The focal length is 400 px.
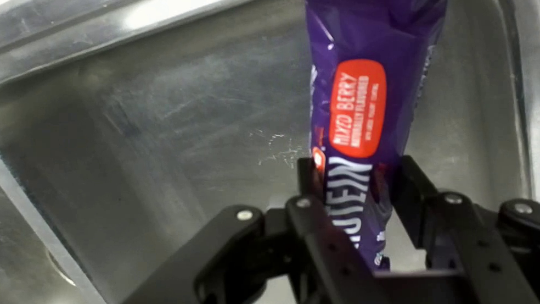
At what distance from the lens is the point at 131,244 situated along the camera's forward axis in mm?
416

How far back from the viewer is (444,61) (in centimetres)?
29.0

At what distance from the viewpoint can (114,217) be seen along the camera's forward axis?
39.8 centimetres

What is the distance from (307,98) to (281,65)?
3.7cm

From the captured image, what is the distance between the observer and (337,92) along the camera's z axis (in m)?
0.134

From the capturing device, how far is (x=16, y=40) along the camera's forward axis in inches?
9.31

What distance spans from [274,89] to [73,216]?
0.682ft

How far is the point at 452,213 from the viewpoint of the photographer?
0.393ft

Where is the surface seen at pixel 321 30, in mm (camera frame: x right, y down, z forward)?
(16, -38, 124)

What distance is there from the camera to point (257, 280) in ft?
0.404

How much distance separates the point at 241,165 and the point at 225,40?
13.3 cm

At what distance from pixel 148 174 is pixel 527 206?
371 millimetres

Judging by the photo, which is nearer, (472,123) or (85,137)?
(472,123)

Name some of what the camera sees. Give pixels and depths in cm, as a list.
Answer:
- candy bar [367, 105]: 13.4 cm

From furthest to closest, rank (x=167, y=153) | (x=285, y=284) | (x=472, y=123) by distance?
(x=285, y=284) > (x=167, y=153) > (x=472, y=123)

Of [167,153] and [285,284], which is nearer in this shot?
[167,153]

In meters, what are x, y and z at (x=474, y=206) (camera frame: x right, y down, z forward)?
(0.065, 0.017, 0.127)

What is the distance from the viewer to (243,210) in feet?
0.400
